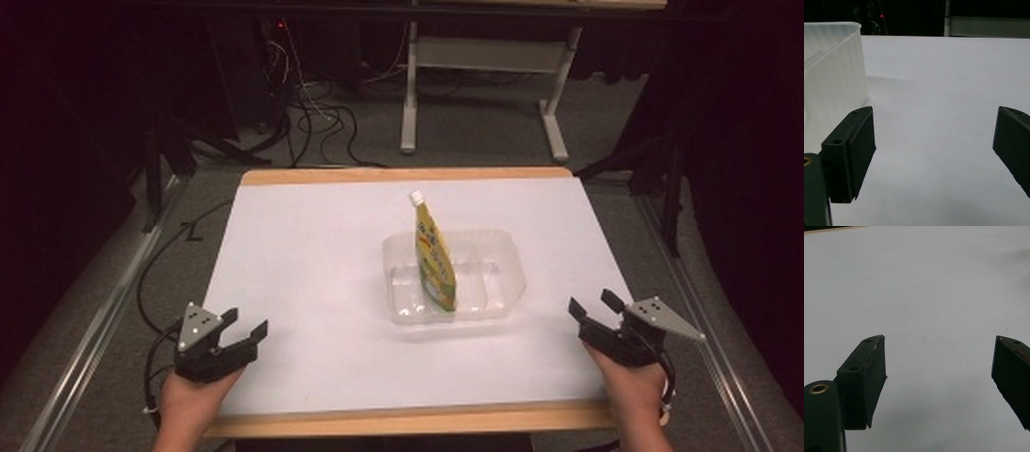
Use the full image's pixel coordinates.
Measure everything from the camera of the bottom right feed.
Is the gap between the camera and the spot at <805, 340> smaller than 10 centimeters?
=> no
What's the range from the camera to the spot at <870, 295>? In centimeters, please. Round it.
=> 25 centimeters
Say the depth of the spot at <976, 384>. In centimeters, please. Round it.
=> 17 centimeters
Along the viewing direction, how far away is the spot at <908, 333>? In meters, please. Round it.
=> 0.21 meters
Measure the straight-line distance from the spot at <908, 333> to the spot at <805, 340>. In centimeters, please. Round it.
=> 10 centimeters
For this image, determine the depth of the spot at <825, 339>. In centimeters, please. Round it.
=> 20 centimeters
